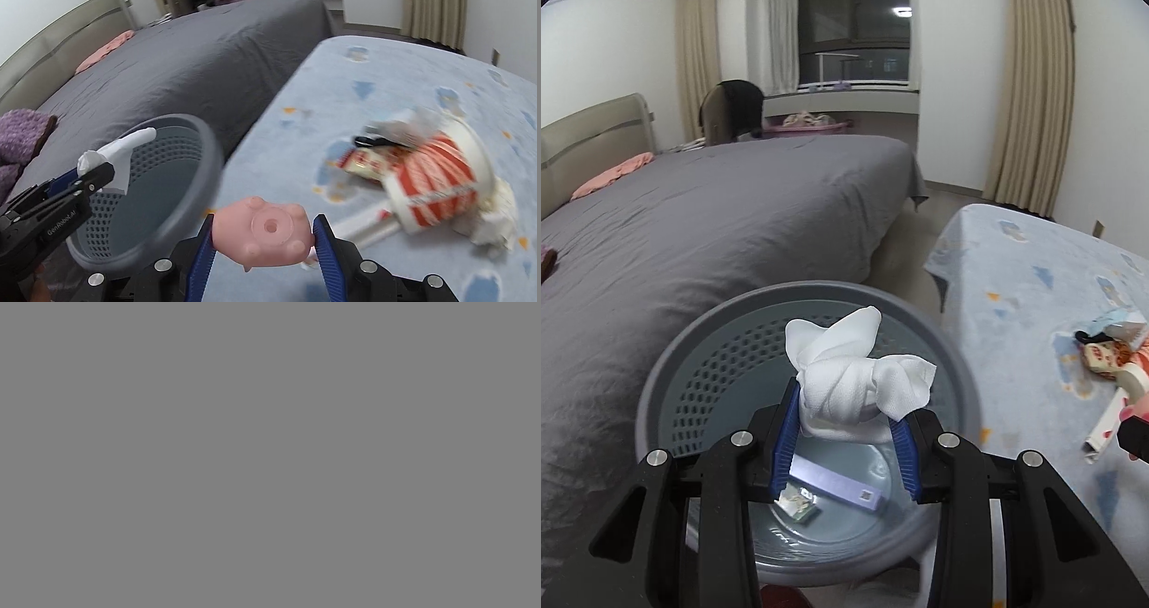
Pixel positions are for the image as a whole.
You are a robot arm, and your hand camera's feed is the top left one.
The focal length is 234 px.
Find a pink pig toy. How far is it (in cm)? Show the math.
Pixel: (264, 235)
Opposite edges: (256, 196), (266, 267)
Size in pixels = sqrt((266 - 256)^2 + (267 - 196)^2) = 72 px
Physical size: about 3.2 cm
Depth = focal length * physical size / size in pixels = 234 * 3.2 / 72 = 10.4 cm
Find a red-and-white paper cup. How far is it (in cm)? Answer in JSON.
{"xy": [439, 175], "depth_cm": 12.4}
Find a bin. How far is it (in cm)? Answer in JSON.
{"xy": [204, 175], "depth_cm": 23.7}
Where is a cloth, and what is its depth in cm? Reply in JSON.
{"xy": [120, 152], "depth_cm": 18.3}
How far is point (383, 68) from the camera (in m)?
0.349
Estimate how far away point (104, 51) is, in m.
1.505
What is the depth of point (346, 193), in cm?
21.0
